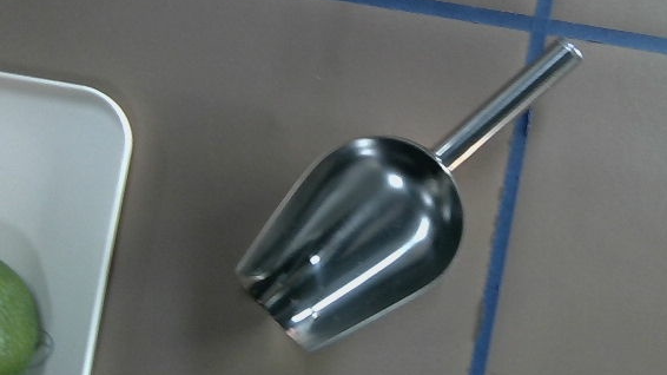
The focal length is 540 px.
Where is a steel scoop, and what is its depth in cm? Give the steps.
Location: (365, 229)
Edge pixels: (273, 316), (563, 42)
Size in the image = sqrt((563 - 273)**2 + (316 - 42)**2) = 399 px
True size ~ 23.6 cm
Distance from the camera = focal length * true size / size in the image = 540 * 23.6 / 399 = 31.9 cm
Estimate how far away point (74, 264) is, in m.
0.346
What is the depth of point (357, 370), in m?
0.351
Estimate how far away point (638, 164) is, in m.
0.349
